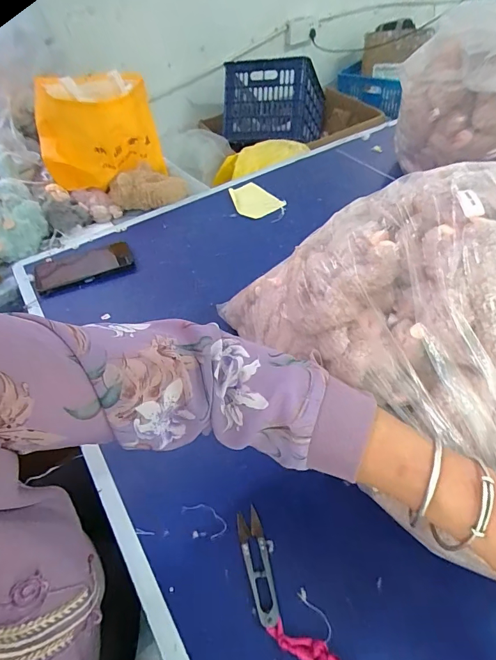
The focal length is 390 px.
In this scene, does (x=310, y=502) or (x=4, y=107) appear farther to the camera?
(x=4, y=107)

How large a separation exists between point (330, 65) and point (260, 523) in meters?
2.28

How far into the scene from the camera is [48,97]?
0.68 meters

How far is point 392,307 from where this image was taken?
0.37 metres

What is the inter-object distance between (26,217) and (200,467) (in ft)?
1.92

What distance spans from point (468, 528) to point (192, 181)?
827 millimetres

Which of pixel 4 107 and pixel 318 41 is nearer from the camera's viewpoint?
pixel 4 107

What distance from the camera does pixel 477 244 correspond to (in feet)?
1.00

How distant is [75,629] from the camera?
0.28 m

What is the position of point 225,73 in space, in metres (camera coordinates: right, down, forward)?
(-0.079, -0.916, 1.409)

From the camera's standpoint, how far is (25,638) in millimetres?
240

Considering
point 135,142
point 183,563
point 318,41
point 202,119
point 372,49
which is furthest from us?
point 372,49

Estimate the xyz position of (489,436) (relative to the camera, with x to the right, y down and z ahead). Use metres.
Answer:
(0.189, 0.084, 0.310)

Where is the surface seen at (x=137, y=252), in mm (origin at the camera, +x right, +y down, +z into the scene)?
(-201, -141, 715)

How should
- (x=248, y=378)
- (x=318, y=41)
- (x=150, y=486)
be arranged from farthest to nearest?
(x=318, y=41) → (x=150, y=486) → (x=248, y=378)

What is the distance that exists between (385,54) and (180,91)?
1.19 m

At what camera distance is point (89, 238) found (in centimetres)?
75.7

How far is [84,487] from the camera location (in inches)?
18.18

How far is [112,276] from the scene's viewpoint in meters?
0.67

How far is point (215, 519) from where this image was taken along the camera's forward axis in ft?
1.32

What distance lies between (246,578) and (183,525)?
0.263 feet

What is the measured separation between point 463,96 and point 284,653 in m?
0.76
